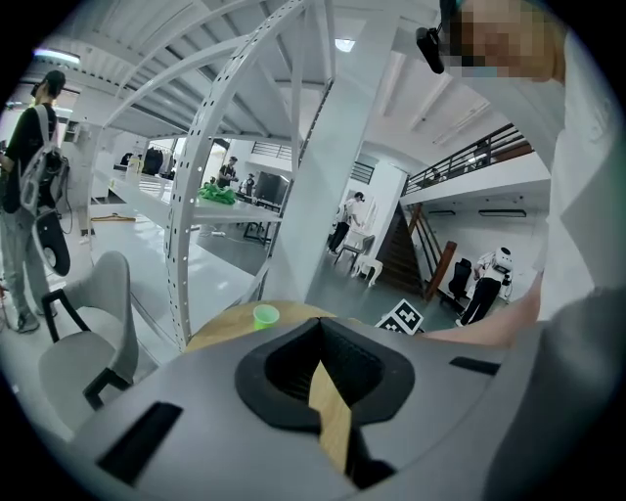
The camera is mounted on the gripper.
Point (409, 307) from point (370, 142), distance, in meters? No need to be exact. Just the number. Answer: 6.9
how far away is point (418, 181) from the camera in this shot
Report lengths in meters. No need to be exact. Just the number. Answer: 4.8
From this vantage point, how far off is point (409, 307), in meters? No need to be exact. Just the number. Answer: 0.3
